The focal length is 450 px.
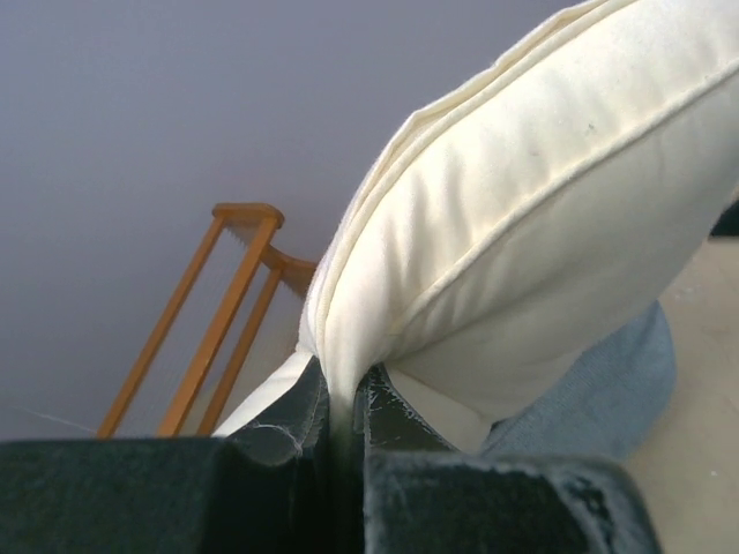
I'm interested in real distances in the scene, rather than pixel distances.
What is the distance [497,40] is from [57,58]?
0.655 m

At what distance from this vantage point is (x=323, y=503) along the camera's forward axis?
6.4cm

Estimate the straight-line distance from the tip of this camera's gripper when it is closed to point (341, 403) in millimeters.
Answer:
53

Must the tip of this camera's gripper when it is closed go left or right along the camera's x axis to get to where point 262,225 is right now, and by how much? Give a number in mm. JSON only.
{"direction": "left", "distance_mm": 128}

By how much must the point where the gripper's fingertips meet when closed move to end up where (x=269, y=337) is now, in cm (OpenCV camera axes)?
(-15.8, 6.4, 56.0)

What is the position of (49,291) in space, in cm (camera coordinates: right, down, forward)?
(-41.9, 1.3, 57.1)

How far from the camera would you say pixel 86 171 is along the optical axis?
1.719 feet

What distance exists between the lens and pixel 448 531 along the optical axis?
2.9 cm

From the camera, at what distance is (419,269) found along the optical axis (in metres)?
0.109

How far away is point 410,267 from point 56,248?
1.964 ft

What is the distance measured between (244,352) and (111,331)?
20.3 centimetres

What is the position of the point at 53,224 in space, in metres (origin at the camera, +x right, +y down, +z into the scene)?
(-0.386, -0.068, 0.532)

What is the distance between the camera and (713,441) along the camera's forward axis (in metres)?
0.510

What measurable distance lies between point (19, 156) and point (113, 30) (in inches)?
6.66

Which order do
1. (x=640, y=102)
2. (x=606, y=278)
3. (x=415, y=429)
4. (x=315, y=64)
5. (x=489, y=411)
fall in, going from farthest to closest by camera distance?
(x=315, y=64) > (x=489, y=411) > (x=606, y=278) > (x=640, y=102) > (x=415, y=429)

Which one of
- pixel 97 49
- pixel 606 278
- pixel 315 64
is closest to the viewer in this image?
pixel 606 278

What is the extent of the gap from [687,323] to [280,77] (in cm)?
63.0

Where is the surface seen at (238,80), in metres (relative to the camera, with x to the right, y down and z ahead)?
(-0.175, -0.257, 0.570)

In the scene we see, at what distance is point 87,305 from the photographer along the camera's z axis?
2.005 feet

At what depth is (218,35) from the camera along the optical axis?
0.531 m

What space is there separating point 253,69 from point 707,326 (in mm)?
671

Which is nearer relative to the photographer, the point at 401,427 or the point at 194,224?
the point at 401,427

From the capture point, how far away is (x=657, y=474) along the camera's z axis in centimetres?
51.4

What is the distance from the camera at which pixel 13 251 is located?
0.522 metres

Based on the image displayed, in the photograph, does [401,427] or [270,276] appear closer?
[401,427]

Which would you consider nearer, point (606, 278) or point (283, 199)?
point (606, 278)

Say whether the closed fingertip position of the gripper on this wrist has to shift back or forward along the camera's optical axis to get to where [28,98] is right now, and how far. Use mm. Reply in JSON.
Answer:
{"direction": "forward", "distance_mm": 310}
